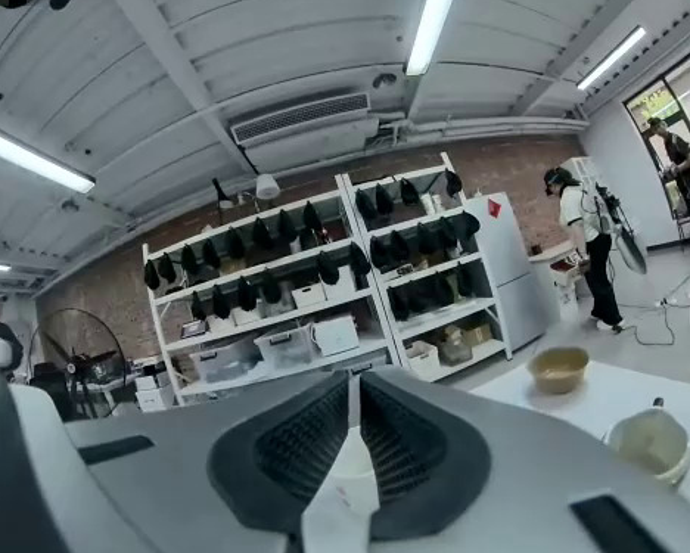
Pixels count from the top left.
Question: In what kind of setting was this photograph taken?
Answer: An indoor workshop or laboratory-like room

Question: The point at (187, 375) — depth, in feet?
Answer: Around 8.0 ft

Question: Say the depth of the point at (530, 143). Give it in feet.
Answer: Around 9.2 ft

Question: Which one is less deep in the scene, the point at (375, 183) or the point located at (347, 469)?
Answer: The point located at (347, 469)

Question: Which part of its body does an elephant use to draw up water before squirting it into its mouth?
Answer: An elephant uses its trunk to draw up water.

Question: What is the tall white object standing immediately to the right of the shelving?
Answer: A refrigerator

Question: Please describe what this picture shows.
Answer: A wide-angle view shows a room with white shelving holding many dark hanging items and storage containers, a white table with a bowl and a bucket-like container, and people standing on the right, with part of a grey device in the foreground.

